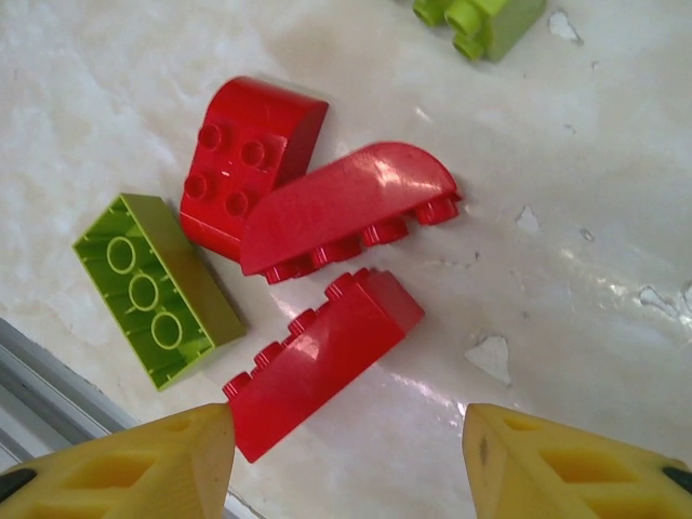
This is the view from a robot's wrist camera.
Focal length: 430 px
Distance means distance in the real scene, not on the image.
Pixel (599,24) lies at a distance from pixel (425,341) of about 10.2 cm.
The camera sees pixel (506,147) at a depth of 12.5 cm.
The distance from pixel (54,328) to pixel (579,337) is 21.5 cm.
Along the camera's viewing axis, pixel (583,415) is 12.3 cm out.
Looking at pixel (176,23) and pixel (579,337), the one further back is pixel (176,23).
